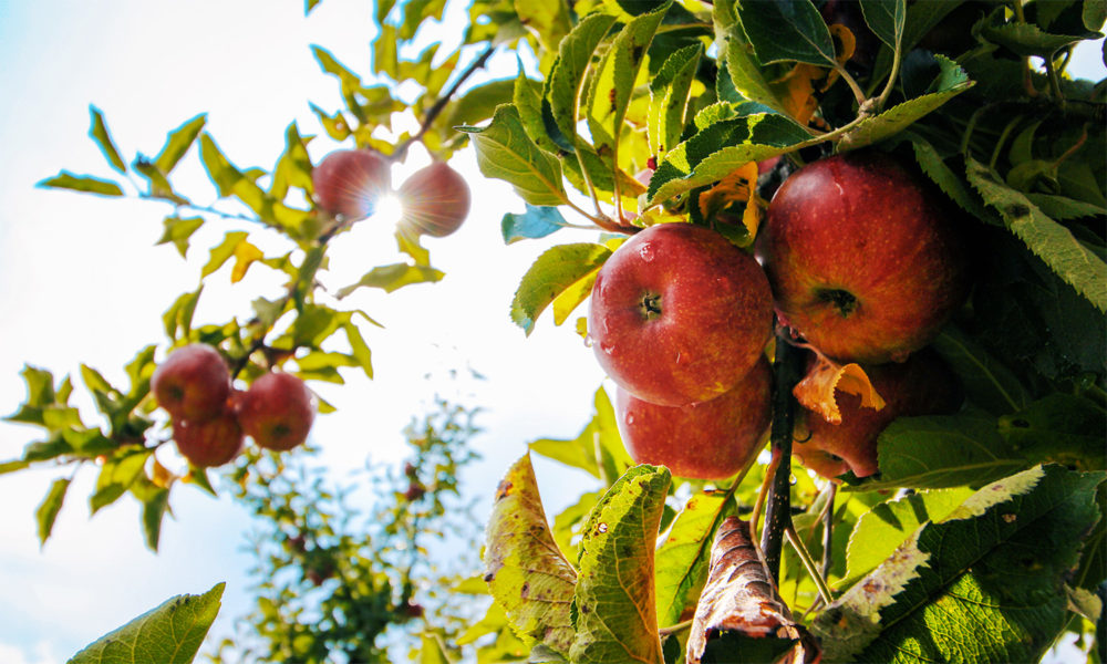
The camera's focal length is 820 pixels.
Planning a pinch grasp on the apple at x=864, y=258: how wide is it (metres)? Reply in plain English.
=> My estimate is 0.078 m.
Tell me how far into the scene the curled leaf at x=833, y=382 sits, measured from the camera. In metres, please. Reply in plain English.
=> Around 0.305 m.
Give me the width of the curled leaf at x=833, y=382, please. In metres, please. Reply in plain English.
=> The curled leaf at x=833, y=382: about 0.031 m.
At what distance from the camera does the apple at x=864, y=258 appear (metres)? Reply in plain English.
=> About 0.314 m.
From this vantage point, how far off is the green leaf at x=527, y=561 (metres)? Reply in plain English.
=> The depth is 0.288 m.
